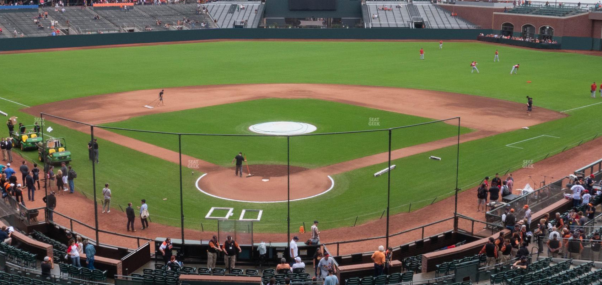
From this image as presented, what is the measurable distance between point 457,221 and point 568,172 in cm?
935

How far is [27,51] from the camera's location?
77162 millimetres

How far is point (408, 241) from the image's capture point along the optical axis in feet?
75.5

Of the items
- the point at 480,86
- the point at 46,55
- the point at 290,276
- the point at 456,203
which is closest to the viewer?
the point at 290,276

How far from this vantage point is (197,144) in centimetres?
3375

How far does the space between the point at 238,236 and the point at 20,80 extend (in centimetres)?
4171

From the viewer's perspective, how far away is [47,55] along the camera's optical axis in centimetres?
7319

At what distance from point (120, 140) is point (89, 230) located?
1198 centimetres

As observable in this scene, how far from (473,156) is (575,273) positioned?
50.8 ft

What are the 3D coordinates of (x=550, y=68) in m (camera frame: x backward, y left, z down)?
(-64.02, -24.30, -7.18)

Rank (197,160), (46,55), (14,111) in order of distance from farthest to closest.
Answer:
(46,55)
(14,111)
(197,160)

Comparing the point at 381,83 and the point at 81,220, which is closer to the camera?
the point at 81,220

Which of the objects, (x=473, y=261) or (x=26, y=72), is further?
(x=26, y=72)

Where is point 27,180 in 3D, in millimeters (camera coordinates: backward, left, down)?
(-26127, 11153, 1552)

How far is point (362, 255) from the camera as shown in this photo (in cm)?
2077

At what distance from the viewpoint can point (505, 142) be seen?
35629 mm

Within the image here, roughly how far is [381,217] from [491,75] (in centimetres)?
3845

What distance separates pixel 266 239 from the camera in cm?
2281

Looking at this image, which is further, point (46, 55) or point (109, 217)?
point (46, 55)

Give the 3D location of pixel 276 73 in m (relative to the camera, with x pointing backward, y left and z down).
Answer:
(-60.92, 2.33, -6.46)

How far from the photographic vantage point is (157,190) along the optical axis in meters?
27.1

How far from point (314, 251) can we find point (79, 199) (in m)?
11.0

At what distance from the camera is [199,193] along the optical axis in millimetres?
26395
